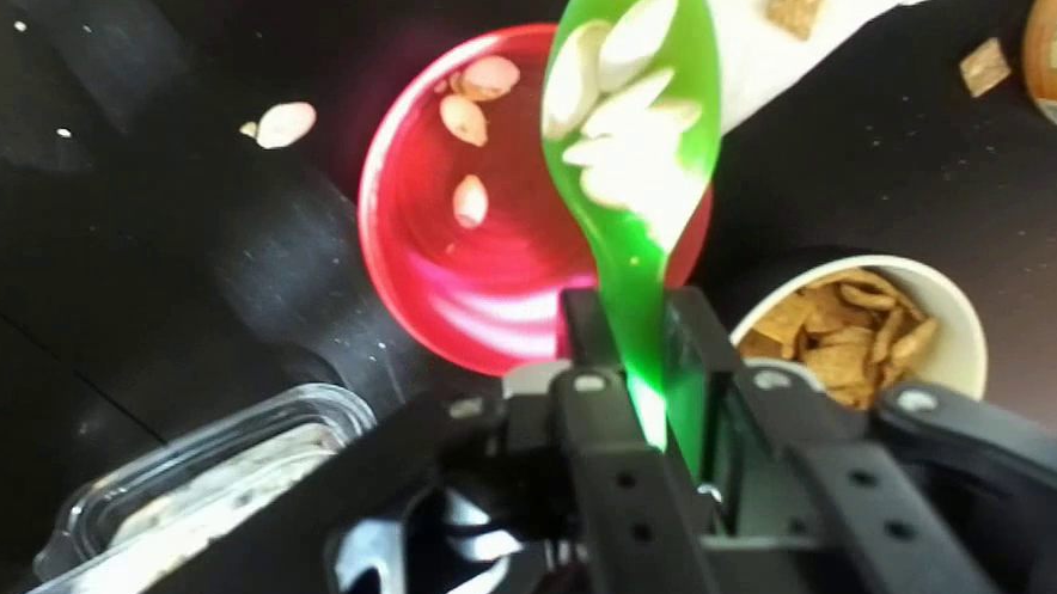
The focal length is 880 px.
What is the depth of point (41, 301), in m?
0.309
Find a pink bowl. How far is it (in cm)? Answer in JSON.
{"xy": [419, 255], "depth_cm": 32.5}
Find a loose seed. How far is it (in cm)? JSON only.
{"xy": [287, 123], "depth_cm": 30.9}
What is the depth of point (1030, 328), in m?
0.410
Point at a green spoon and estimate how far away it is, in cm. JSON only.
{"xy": [631, 267], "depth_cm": 15.8}
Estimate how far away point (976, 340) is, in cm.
31.9
